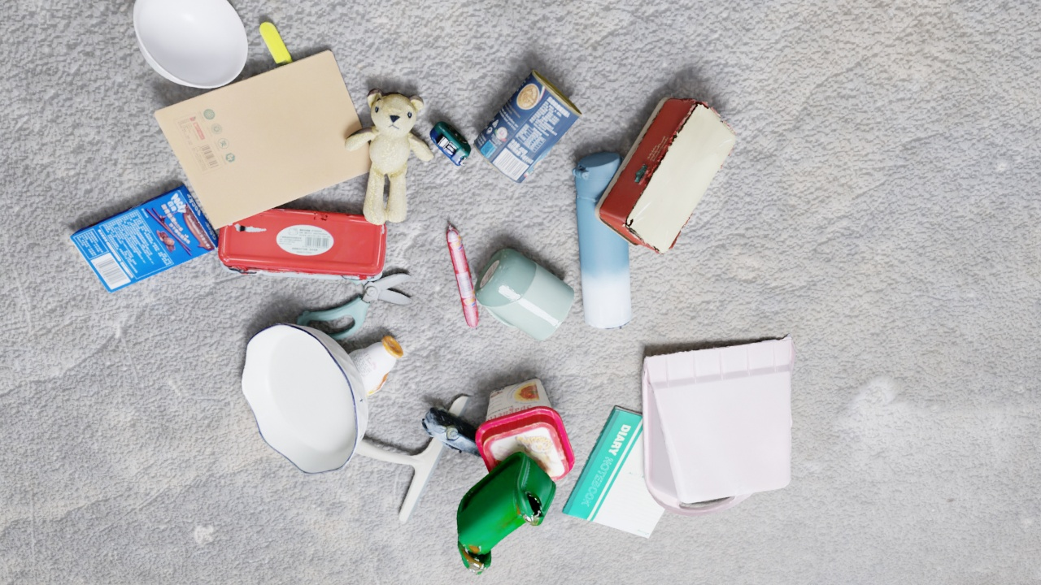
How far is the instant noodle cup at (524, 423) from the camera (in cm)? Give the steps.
Endpoints: (491, 393), (564, 477)
Actual size ~ 15.1 cm
Size in pixels = sqrt((564 - 491)**2 + (477 - 393)**2) = 111 px
Focal length ~ 750 px
Depth = focal length * actual size / size in pixels = 750 * 15.1 / 111 = 102.0 cm
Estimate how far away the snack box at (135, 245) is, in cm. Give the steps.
Endpoints: (89, 264), (203, 215)
Actual size ~ 15.5 cm
Size in pixels = sqrt((203 - 89)**2 + (264 - 215)**2) = 124 px
Depth = focal length * actual size / size in pixels = 750 * 15.5 / 124 = 93.8 cm
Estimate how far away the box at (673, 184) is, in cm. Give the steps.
Endpoints: (709, 106), (627, 241)
Actual size ~ 18.2 cm
Size in pixels = sqrt((709 - 627)**2 + (241 - 106)**2) = 158 px
Depth = focal length * actual size / size in pixels = 750 * 18.2 / 158 = 86.4 cm
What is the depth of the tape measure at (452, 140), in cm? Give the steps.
Endpoints: (434, 125), (467, 158)
Actual size ~ 5.4 cm
Size in pixels = sqrt((467 - 434)**2 + (158 - 125)**2) = 47 px
Depth = focal length * actual size / size in pixels = 750 * 5.4 / 47 = 86.2 cm
